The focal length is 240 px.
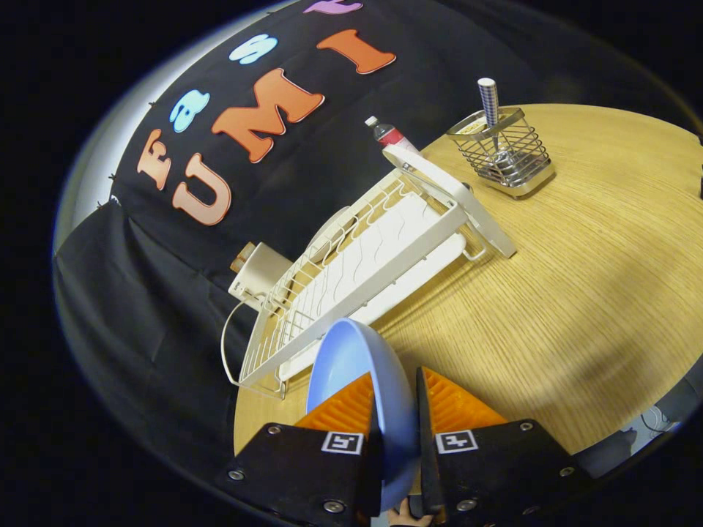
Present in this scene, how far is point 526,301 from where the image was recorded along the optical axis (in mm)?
154

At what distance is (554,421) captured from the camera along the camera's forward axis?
0.075 metres

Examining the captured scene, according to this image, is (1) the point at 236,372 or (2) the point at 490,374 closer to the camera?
(2) the point at 490,374

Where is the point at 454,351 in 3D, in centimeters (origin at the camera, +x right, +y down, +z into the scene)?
(8.9, 9.1, 18.5)

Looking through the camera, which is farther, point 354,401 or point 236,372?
point 236,372

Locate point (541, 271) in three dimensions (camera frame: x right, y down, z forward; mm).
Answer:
(158, 7, 156)

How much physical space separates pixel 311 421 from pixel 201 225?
108.7cm

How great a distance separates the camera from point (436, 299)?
0.807 ft

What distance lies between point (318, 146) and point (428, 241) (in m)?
0.707

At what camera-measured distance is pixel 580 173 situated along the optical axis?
0.159 meters

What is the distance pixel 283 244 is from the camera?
0.958 metres

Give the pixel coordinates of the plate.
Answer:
[347, 359]

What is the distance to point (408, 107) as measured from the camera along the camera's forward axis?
600 millimetres

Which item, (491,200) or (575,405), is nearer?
(575,405)

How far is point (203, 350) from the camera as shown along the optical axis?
0.817m

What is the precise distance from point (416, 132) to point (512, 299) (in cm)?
72.4

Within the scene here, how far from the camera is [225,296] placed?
1025mm

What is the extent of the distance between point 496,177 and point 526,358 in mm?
229
